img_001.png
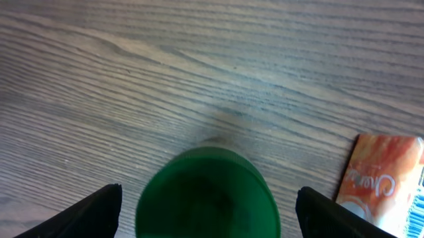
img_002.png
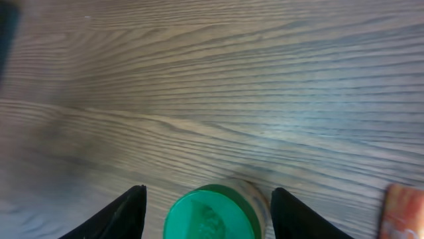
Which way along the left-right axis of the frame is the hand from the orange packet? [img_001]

Left

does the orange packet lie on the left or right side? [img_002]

Right

